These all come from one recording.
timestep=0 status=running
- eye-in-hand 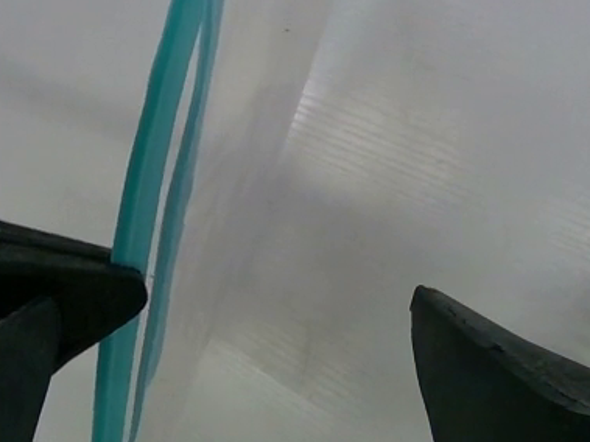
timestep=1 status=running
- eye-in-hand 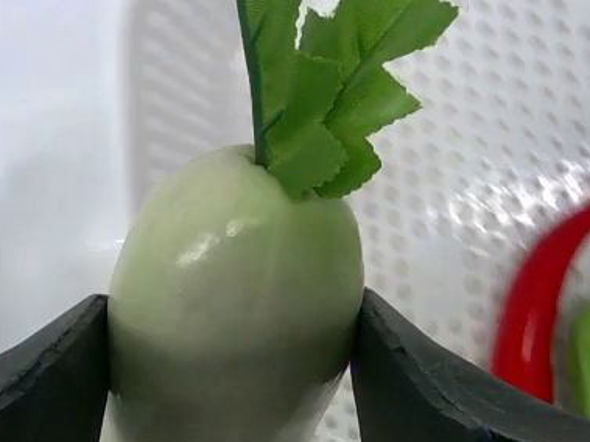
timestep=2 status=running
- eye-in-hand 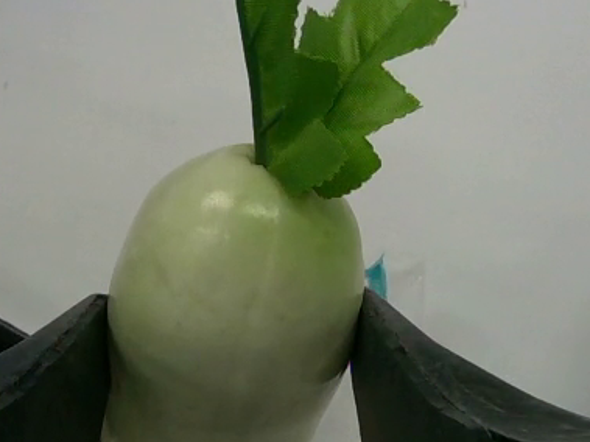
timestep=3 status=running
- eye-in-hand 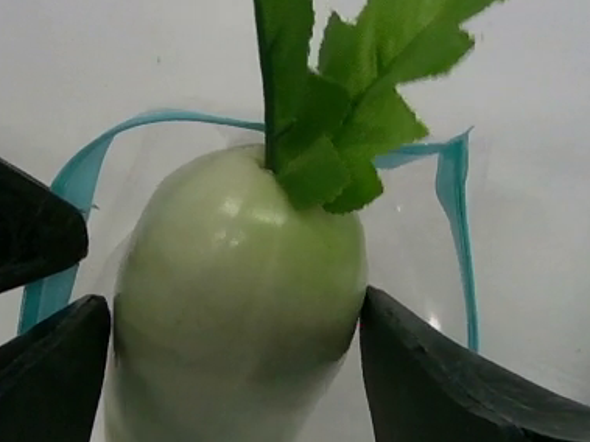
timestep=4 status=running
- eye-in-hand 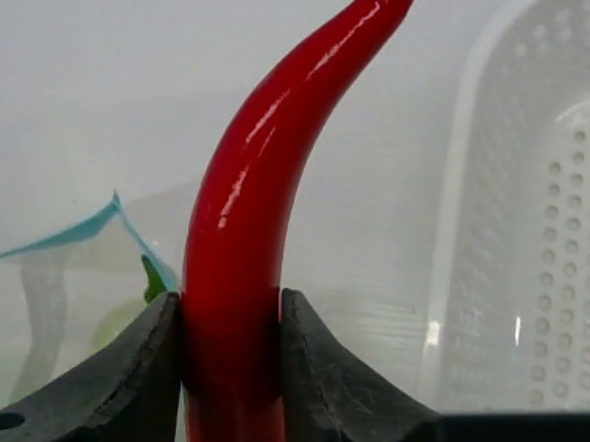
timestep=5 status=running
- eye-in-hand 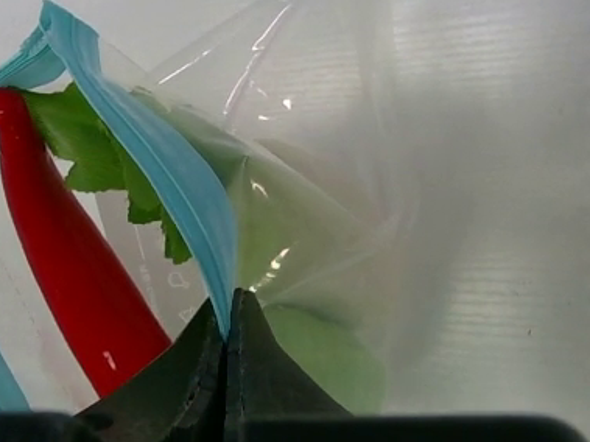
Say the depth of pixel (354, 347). 11.7 inches.
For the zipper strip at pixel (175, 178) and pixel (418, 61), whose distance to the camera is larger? Pixel (418, 61).
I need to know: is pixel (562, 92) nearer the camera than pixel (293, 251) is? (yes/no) Yes.
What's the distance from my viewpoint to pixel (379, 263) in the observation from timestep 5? 11.3 inches.
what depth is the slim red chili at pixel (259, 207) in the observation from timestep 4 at 5.0 inches.
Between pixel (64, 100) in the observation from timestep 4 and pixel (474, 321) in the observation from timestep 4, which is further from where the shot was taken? Pixel (64, 100) in the observation from timestep 4.
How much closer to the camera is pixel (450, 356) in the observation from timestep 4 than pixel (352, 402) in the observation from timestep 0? 2.8 inches.
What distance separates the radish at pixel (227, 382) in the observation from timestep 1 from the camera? 4.8 inches.
